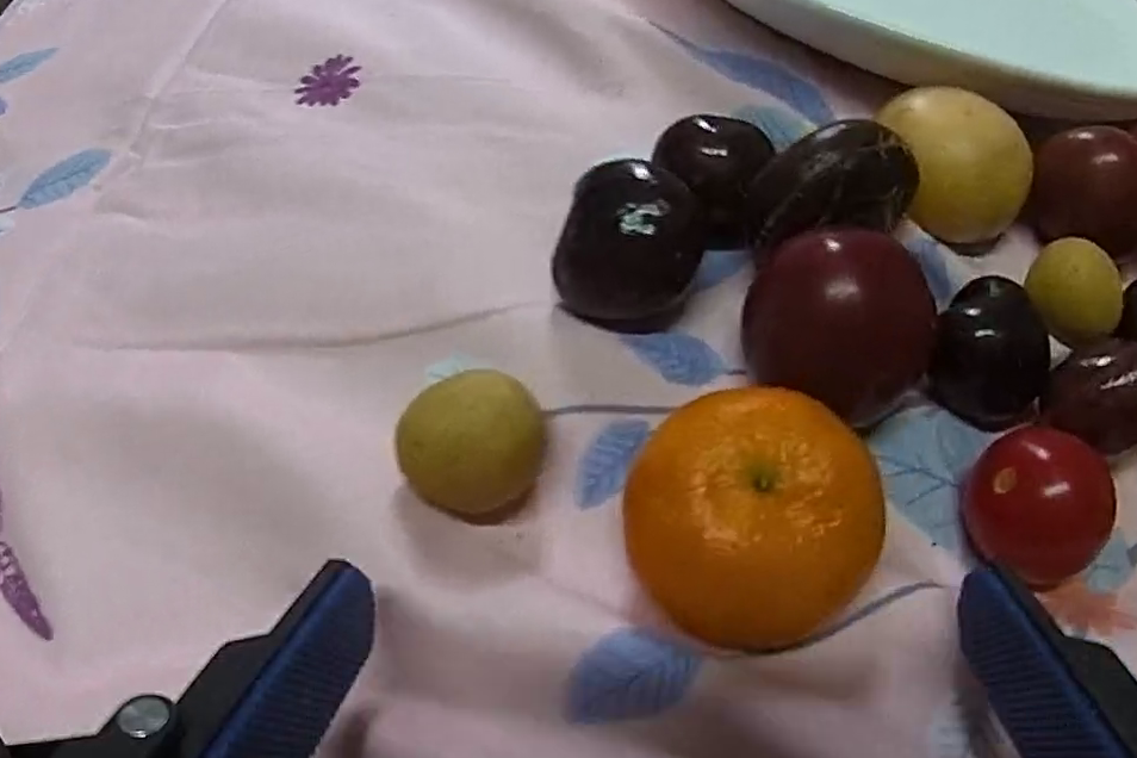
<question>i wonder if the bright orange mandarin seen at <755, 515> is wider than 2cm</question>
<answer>Yes</answer>
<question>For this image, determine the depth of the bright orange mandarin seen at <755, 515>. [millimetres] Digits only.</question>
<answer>108</answer>
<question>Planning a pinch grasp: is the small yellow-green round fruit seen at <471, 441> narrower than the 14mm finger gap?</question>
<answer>No</answer>
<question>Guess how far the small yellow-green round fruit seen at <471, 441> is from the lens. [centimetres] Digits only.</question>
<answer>12.7</answer>
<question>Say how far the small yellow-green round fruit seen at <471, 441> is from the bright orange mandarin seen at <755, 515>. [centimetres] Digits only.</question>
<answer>5.2</answer>
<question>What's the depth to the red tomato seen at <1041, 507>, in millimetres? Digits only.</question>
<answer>117</answer>
